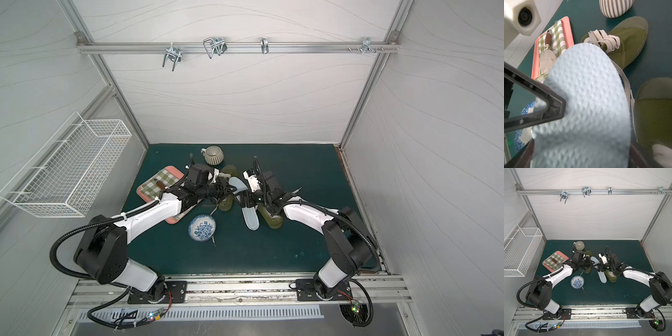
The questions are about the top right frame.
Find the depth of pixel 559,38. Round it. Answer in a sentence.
The camera is separated from pixel 559,38 by 37 cm.
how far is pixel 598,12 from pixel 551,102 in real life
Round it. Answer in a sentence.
The segment joining pixel 551,102 and pixel 598,12 has a length of 41 cm.
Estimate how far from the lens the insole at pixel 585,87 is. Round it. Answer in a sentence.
The depth of the insole at pixel 585,87 is 8 cm.
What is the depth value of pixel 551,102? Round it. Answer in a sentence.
The distance between the lens and pixel 551,102 is 7 cm.
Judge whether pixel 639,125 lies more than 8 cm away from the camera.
Yep.
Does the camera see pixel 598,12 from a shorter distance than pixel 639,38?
Nope.
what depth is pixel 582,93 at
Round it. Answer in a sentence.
The distance between the lens and pixel 582,93 is 8 cm.
